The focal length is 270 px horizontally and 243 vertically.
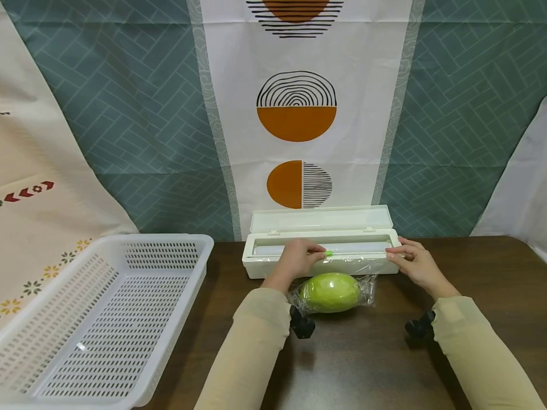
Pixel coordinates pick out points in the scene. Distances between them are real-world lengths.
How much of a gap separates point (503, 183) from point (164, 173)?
73.6 cm

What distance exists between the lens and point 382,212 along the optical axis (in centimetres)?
61.4

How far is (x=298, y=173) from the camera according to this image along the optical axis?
0.61m

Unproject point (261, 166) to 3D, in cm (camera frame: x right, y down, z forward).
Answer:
(-2.5, -9.6, 61.2)

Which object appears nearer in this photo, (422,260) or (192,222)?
(422,260)

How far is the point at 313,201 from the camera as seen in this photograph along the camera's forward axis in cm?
65.5

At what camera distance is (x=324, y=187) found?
62.2 cm

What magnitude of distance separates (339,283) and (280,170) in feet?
0.99

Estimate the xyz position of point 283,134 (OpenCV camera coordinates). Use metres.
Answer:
(0.021, -0.159, 0.550)

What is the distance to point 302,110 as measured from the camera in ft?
1.68

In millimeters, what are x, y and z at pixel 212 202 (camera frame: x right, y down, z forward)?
(-146, -6, 685)

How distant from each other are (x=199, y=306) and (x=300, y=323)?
0.839ft

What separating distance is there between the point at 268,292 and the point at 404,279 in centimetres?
32.9

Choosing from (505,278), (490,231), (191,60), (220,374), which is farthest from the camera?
(490,231)

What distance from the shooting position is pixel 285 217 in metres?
0.65

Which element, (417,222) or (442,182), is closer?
(442,182)

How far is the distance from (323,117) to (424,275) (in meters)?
0.38

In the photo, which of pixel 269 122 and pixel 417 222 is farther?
pixel 417 222

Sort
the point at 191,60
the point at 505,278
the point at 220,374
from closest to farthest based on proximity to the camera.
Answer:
the point at 220,374 → the point at 191,60 → the point at 505,278

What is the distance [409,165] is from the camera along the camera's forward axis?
0.56m

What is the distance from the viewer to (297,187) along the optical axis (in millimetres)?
633

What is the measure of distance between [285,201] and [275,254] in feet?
0.50

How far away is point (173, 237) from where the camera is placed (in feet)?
2.05
